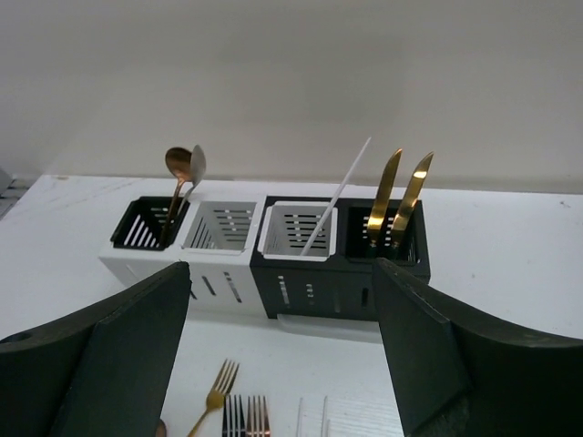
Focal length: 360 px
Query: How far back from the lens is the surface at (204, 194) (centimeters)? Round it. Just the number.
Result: 47
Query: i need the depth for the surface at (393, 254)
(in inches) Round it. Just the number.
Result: 16
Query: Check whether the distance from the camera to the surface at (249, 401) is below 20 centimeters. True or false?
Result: false
